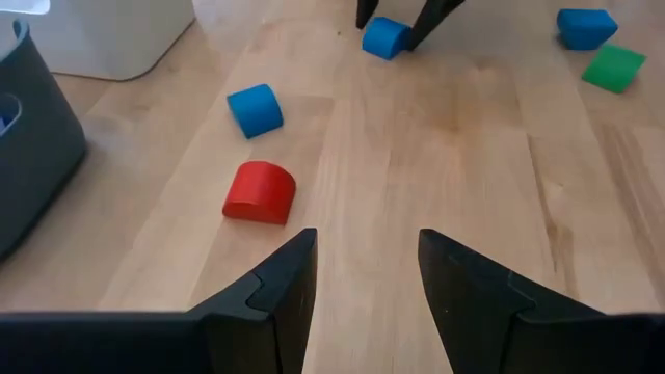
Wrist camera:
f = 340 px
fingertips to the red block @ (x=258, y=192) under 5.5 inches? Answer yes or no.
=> Yes
